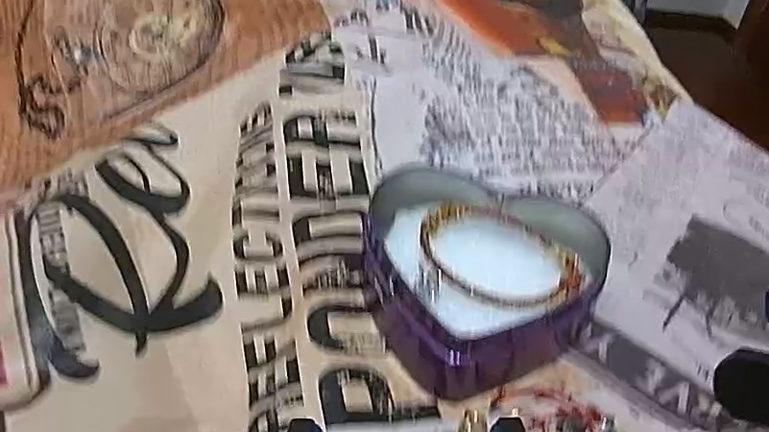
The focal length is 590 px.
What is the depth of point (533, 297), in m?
0.22
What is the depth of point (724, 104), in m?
1.61
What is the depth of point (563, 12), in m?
0.62
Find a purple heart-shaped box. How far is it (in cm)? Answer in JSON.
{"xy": [452, 365], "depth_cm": 19.7}
